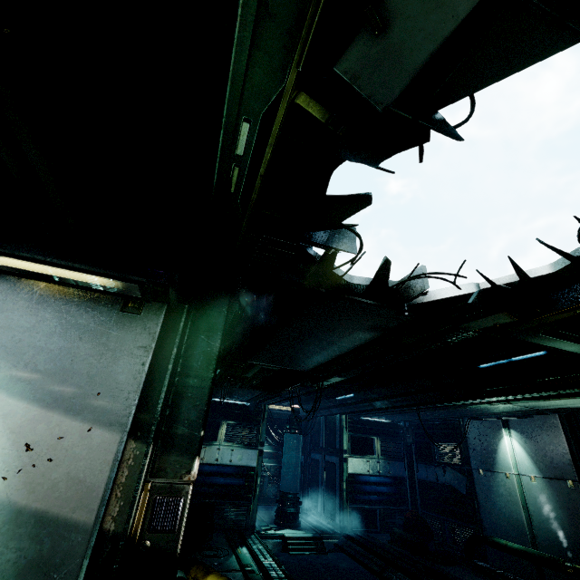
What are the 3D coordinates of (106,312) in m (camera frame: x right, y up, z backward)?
(-1.36, -0.16, -2.14)

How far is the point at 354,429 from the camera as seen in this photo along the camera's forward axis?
44.2 feet

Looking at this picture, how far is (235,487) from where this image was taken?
1106 centimetres

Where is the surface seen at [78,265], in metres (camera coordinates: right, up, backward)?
(-1.36, 0.15, -1.87)

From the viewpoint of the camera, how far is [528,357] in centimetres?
584

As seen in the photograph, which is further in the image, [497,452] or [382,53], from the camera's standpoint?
[497,452]

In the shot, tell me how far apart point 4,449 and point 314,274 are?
103 inches

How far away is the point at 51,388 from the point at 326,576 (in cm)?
1195

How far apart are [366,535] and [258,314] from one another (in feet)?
40.8

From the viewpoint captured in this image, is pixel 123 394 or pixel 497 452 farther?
pixel 497 452

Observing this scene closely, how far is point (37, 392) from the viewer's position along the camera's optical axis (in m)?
1.82

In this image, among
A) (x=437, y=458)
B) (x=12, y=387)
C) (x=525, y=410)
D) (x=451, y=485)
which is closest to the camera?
(x=12, y=387)

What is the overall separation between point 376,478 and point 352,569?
13.0 ft

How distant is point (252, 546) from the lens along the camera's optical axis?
9.17 meters

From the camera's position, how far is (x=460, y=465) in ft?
36.5

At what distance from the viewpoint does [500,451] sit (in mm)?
9883

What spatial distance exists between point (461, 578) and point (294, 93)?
40.6ft

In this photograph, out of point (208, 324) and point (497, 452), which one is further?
point (497, 452)

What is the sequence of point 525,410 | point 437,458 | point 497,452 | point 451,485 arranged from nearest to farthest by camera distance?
point 525,410 → point 497,452 → point 451,485 → point 437,458

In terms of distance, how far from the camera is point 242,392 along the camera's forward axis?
33.4 feet

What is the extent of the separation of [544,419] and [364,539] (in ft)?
25.0

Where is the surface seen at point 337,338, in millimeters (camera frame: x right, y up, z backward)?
(709, -723, -4324)

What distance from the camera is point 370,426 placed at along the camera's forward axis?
547 inches
